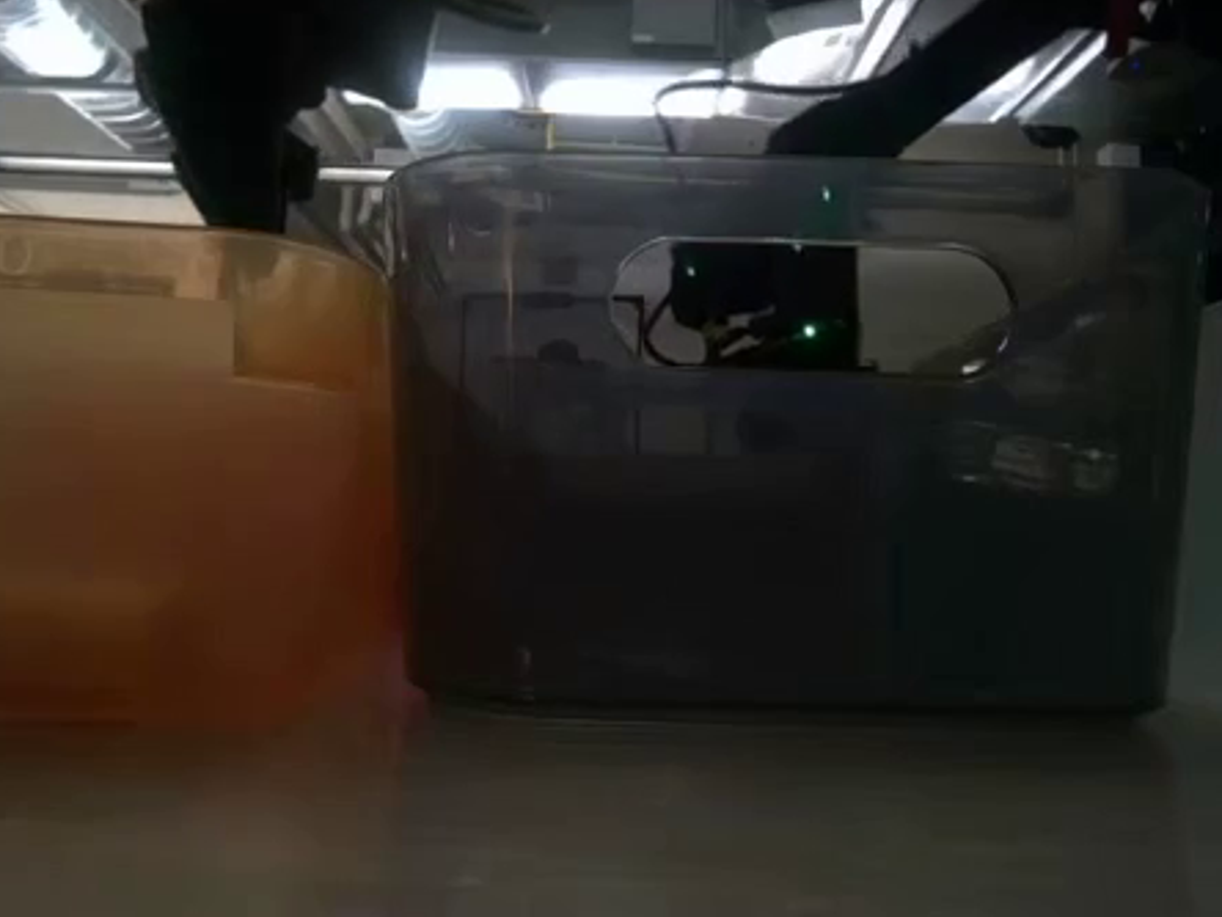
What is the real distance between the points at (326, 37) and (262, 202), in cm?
8.7
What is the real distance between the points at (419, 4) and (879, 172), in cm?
36.0
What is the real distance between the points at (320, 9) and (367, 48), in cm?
2.3
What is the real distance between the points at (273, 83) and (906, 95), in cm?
40.5
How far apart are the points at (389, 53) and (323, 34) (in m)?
0.027
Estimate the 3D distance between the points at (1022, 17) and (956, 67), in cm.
4.4
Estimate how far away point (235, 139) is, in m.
0.330
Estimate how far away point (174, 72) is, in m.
0.317
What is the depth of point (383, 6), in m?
0.364
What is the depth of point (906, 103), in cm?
57.6
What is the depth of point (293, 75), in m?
0.329
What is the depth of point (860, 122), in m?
0.588
